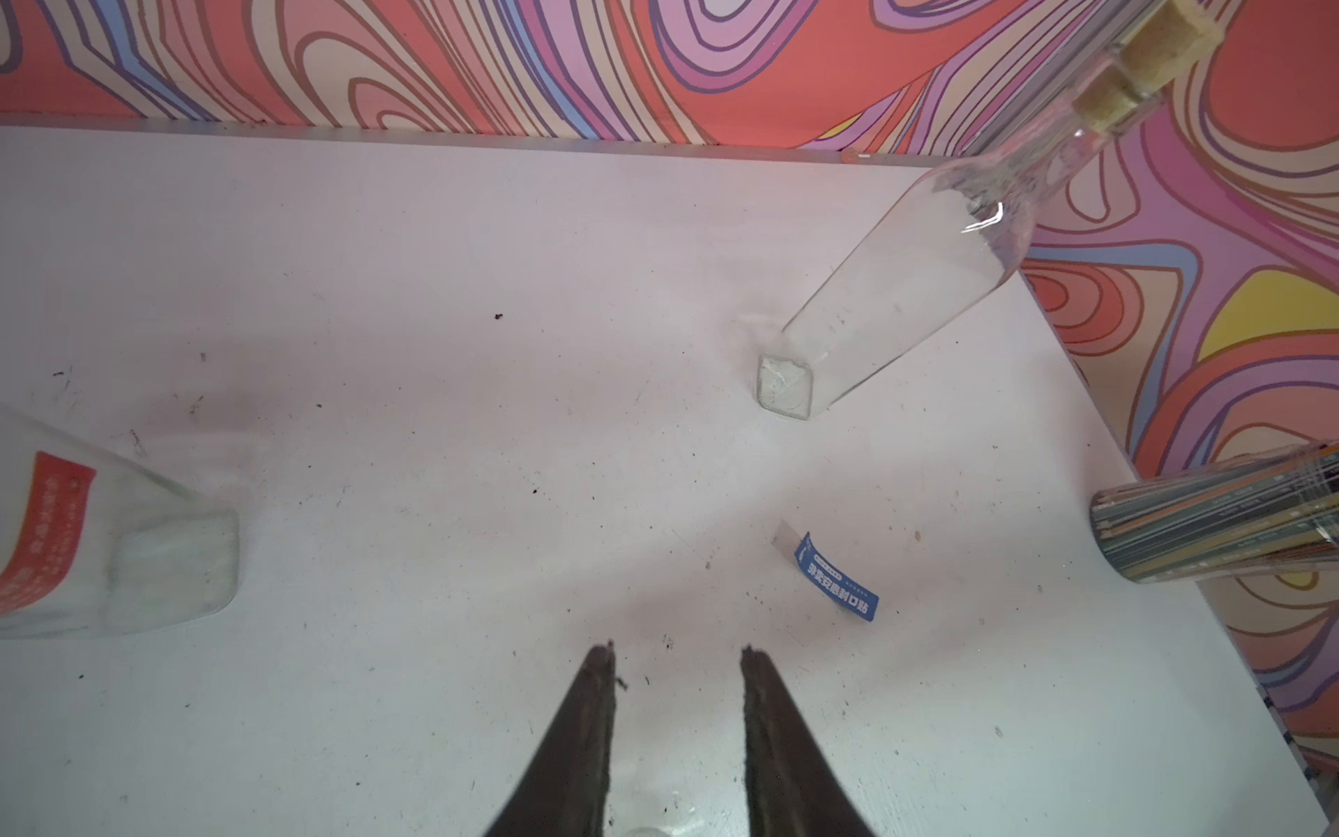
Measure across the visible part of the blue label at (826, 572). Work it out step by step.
True span ≈ 7.1 cm
Edges: (798, 547), (874, 616)
Span in pixels = √((874 - 798)² + (616 - 547)²) = 103 px
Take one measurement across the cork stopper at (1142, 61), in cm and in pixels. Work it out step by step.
True span ≈ 2.1 cm
Edges: (1124, 40), (1163, 86)
Span in pixels = √((1163 - 1124)² + (86 - 40)²) = 60 px
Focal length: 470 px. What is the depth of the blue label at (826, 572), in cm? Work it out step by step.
Distance = focal length × true span / span in pixels = 470 × 7.1 / 103 = 32.4 cm
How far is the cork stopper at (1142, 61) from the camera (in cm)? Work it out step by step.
Distance = focal length × true span / span in pixels = 470 × 2.1 / 60 = 16.4 cm
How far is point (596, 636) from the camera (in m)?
0.287
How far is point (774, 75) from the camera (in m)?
0.470
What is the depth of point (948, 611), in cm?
36.7
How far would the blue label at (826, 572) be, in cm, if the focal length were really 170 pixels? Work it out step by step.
Distance = focal length × true span / span in pixels = 170 × 7.1 / 103 = 11.7 cm
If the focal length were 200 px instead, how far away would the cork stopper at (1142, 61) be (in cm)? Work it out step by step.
Distance = focal length × true span / span in pixels = 200 × 2.1 / 60 = 7.0 cm
